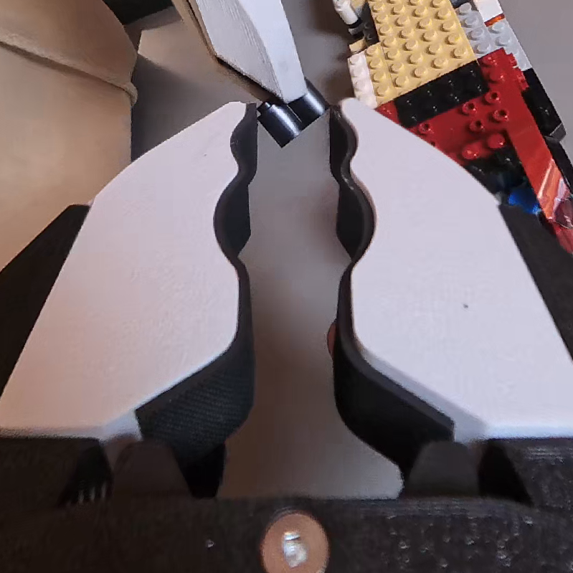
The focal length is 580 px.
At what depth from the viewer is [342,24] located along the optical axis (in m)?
0.270

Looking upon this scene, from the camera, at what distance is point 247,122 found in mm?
115

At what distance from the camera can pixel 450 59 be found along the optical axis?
200 millimetres

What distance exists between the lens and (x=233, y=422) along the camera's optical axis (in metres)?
0.084

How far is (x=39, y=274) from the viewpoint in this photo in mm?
85

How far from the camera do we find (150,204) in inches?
3.73

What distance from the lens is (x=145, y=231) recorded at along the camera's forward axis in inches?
3.57

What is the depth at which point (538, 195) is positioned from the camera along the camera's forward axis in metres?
0.152

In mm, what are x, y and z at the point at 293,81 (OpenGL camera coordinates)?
(2, 48, -126)

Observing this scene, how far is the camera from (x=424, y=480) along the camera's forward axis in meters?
0.064
